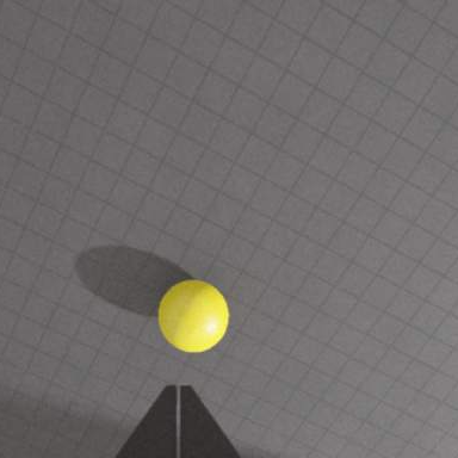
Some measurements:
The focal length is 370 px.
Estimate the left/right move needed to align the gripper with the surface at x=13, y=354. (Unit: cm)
11.9 centimetres to the left.
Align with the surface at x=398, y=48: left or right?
Right.
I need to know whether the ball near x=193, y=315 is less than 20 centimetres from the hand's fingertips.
Yes.
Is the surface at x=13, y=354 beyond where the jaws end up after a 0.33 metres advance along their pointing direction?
No.
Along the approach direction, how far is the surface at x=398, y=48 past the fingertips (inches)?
5.2 inches.
